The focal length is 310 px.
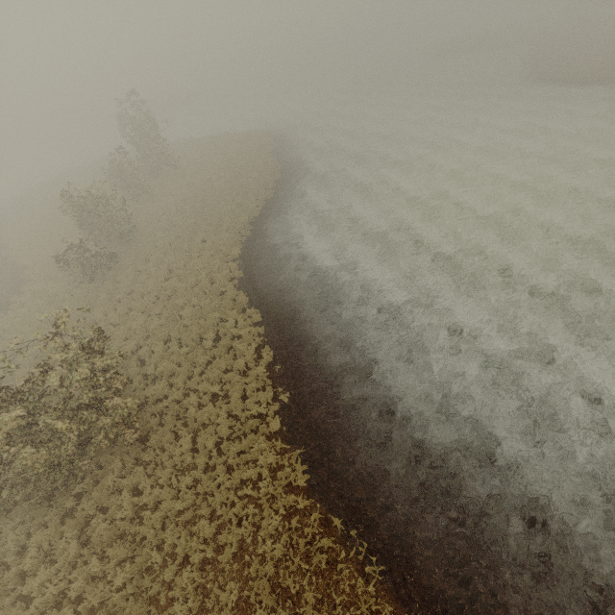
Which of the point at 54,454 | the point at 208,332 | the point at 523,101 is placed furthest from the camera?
the point at 523,101

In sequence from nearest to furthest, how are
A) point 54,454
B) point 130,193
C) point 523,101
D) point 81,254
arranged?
1. point 54,454
2. point 81,254
3. point 130,193
4. point 523,101

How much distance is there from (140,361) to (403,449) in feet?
42.6

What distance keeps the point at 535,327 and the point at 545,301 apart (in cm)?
189

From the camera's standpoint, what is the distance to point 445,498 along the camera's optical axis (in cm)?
962

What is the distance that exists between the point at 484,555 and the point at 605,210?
68.9 feet

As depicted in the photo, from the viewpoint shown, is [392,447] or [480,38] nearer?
[392,447]

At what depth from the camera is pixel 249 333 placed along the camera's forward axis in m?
15.5

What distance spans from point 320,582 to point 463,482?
5.23 m

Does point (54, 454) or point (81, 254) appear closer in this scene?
point (54, 454)

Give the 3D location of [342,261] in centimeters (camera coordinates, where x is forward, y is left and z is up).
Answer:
(1891, -216, 281)

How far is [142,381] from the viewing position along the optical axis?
14.3 meters

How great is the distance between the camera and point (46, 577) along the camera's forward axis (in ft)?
31.3

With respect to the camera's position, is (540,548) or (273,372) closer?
(540,548)

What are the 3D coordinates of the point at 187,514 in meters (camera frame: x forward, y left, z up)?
(10.09, 3.92, -6.79)

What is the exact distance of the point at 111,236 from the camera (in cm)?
2505

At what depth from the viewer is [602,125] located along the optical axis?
2675 cm
